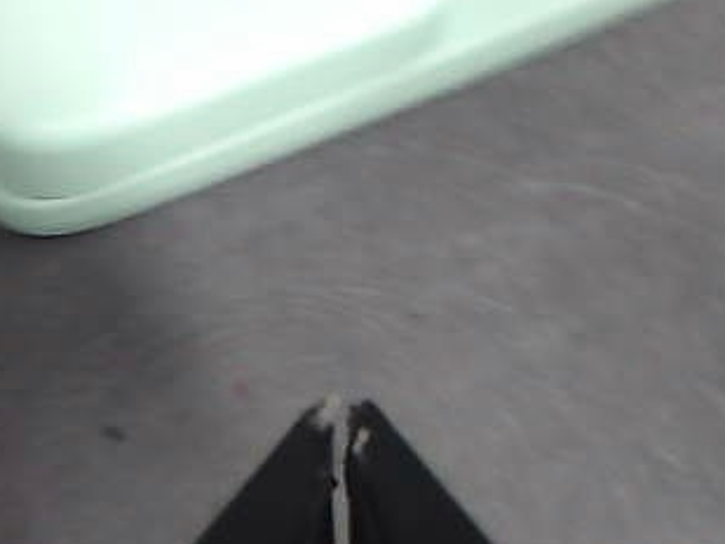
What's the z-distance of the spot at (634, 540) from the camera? 36.5 cm
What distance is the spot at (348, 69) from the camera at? 33.0 cm
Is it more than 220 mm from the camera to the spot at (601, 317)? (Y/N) Y
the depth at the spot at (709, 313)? 40.5 cm
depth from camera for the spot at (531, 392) 37.9 cm
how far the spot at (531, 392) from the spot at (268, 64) 15.1 cm
